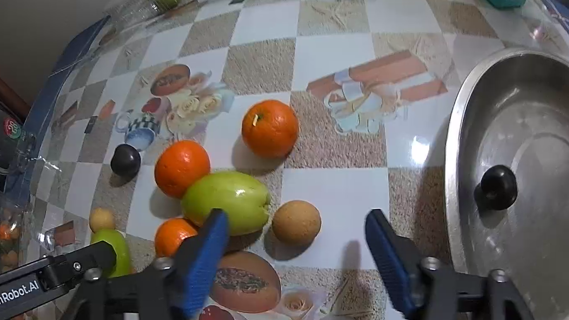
> Does the small tan fruit at (296, 221) fit in 1 cm of space side to side?
no
> What is the Euclidean distance between the small tan fruit at (296, 221) and the green mango at (234, 192)?
3.6 cm
